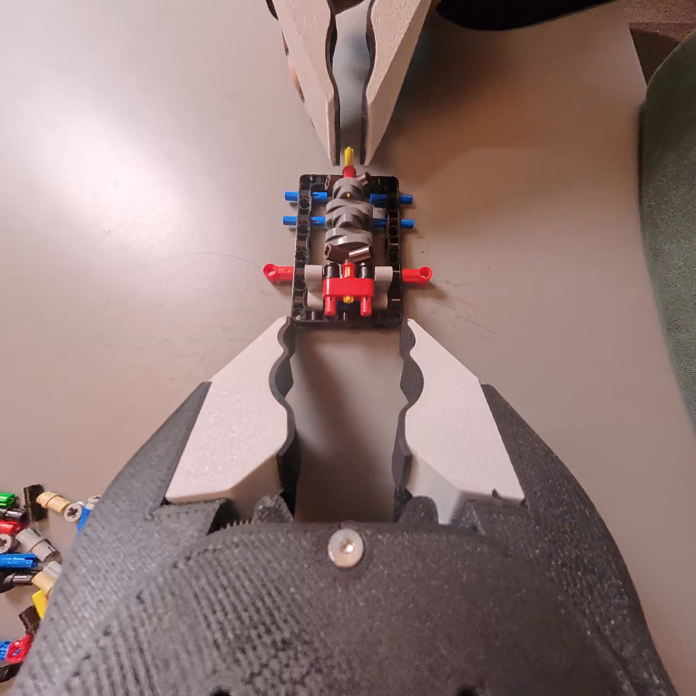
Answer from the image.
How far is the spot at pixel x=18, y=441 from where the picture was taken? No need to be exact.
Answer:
Its depth is about 14 centimeters.
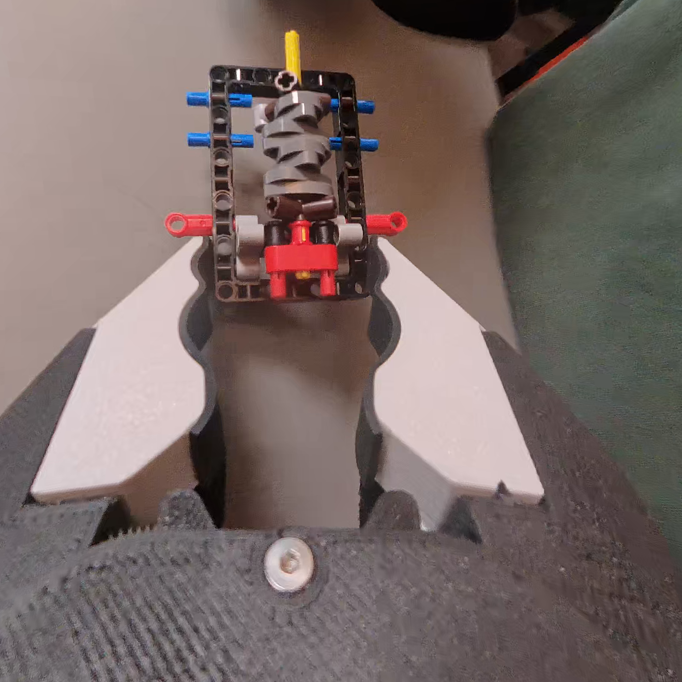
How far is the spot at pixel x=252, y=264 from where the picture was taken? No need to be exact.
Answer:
Its depth is about 13 centimeters.
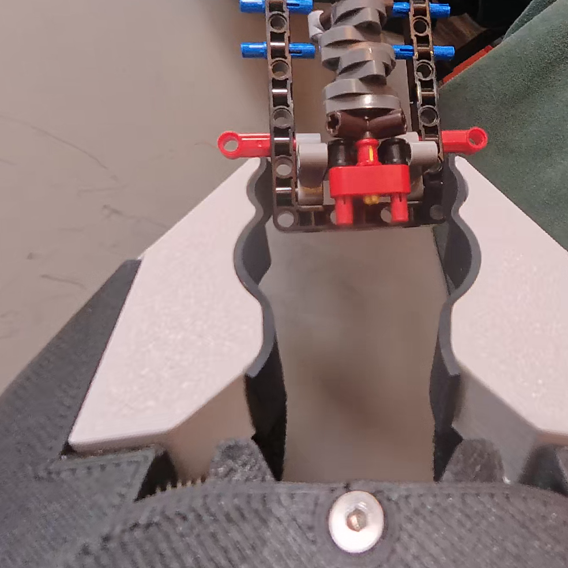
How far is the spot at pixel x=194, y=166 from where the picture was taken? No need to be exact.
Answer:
Its depth is about 19 centimeters.
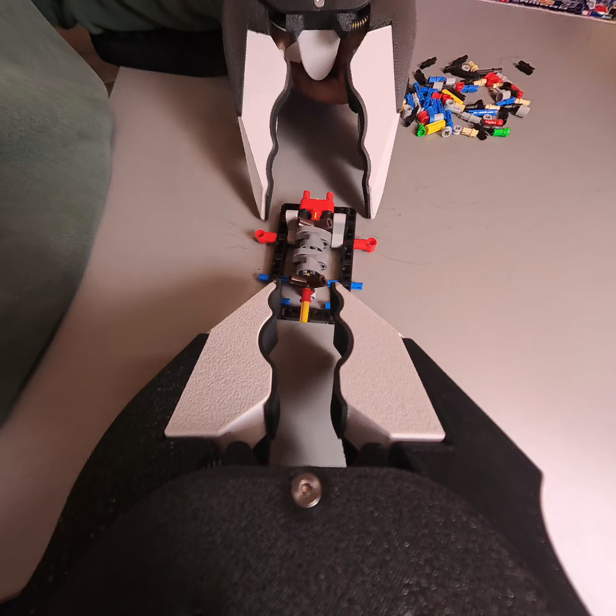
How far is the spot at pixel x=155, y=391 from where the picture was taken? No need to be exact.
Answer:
Its depth is about 7 centimeters.
